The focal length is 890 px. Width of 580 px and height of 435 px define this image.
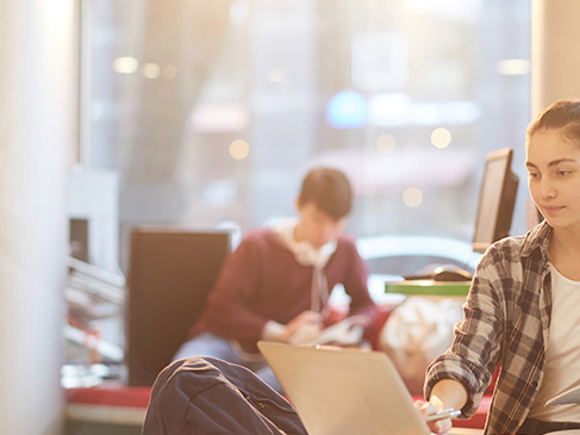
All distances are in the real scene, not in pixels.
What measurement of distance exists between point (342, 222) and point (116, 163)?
10.3ft

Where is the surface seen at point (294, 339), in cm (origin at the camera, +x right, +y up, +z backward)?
(2, -54, -394)

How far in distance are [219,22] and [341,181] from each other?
10.3ft

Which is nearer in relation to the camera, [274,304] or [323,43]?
[274,304]

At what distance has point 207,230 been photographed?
4538mm

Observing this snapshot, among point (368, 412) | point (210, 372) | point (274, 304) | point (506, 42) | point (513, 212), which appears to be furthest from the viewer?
point (506, 42)

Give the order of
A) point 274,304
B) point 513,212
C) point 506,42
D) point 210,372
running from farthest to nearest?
1. point 506,42
2. point 274,304
3. point 513,212
4. point 210,372

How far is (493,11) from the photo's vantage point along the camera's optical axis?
6456 millimetres

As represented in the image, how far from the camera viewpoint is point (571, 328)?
182 cm

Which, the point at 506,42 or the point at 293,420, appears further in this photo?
the point at 506,42

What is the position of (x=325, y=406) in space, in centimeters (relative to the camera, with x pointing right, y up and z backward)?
(5, -27, -127)

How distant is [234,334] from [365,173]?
274 centimetres

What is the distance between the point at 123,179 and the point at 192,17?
1.33 meters

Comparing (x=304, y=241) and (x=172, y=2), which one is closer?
(x=304, y=241)

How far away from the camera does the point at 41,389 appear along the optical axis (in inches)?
151

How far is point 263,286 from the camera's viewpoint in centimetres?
426

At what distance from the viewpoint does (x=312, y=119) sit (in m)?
6.65

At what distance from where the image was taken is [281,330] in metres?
4.00

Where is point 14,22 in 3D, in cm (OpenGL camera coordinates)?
(-109, 77, -360)

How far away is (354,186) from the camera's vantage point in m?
6.48

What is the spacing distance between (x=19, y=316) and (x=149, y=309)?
2.83 feet

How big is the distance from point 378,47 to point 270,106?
910mm

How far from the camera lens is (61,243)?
409cm
